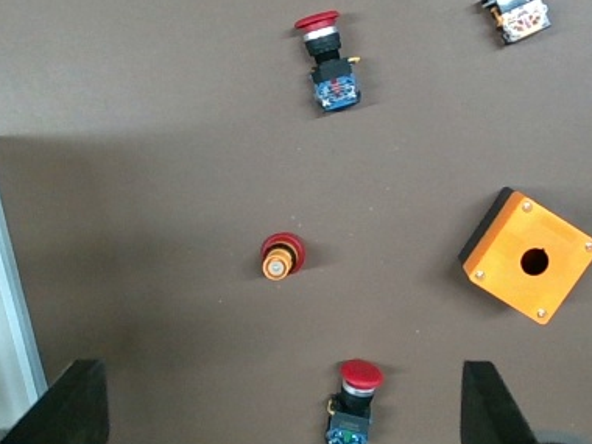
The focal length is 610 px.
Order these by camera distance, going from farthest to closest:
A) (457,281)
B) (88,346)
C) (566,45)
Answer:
(88,346)
(457,281)
(566,45)

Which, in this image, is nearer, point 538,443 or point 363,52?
point 538,443

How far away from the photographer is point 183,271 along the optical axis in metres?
0.554

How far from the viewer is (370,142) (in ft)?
1.679

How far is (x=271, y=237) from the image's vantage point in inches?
21.10

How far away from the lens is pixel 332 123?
1.680 feet

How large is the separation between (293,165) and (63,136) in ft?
0.676

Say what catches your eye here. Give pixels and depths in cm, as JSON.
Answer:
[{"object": "red-capped button", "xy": [349, 407], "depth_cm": 53.7}]

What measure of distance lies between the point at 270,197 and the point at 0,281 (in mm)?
248

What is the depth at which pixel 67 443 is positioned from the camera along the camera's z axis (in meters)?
0.135

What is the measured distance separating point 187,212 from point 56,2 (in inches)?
8.38

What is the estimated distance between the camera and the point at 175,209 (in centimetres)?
54.3

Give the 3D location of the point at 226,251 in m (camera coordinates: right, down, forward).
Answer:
(-0.061, 0.025, 0.546)

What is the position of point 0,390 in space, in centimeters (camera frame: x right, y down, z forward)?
(-25.1, 14.2, 54.1)

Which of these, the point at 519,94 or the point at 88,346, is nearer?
the point at 519,94

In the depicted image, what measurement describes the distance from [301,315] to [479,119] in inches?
9.14

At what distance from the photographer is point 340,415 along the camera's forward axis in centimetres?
53.6

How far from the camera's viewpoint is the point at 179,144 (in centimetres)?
53.1
